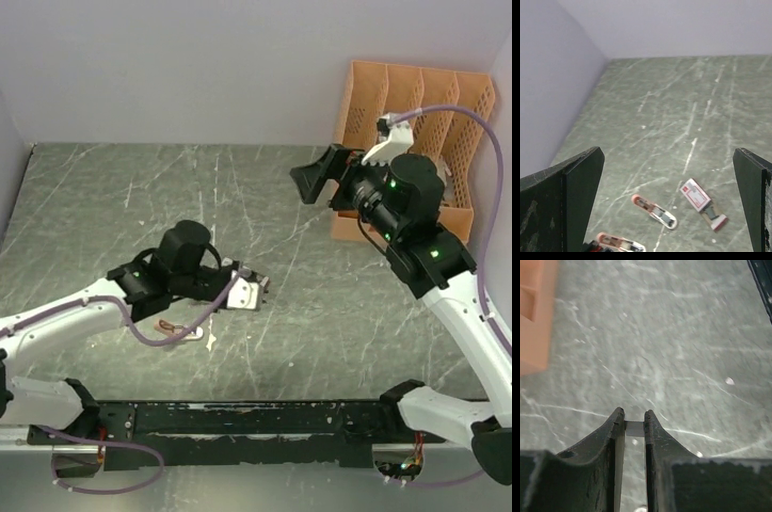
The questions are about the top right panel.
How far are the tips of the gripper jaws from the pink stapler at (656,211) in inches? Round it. 16 inches
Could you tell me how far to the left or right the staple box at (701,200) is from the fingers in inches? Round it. 2 inches to the right
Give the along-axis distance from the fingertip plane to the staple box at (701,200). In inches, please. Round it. 4 inches
